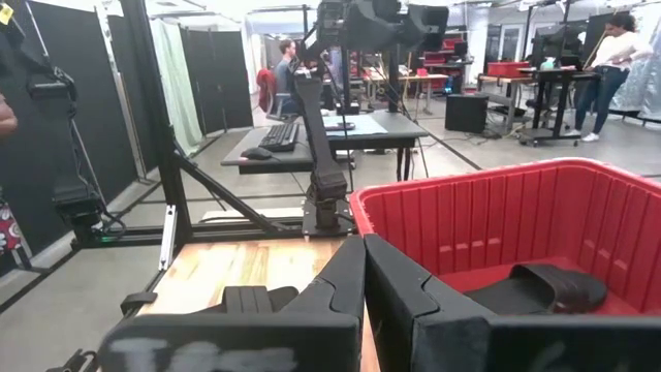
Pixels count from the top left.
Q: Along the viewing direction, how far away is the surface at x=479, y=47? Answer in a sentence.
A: I'd estimate 5.30 m.
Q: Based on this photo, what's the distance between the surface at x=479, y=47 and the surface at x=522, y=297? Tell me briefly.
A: Somewhere around 5.72 m.
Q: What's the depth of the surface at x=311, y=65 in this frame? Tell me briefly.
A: About 0.80 m.
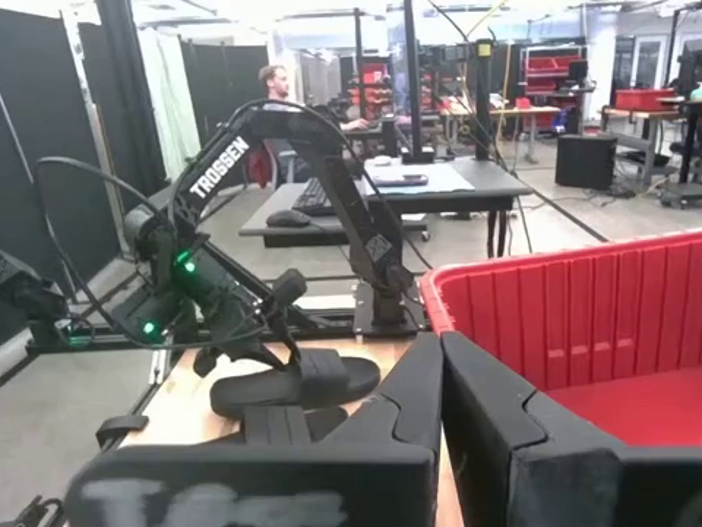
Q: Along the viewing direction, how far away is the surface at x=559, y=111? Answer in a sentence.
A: I'd estimate 5.07 m.
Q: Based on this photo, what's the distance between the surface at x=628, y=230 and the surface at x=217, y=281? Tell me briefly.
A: Somewhere around 3.82 m.
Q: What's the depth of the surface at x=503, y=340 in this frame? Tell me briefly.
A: About 0.60 m.
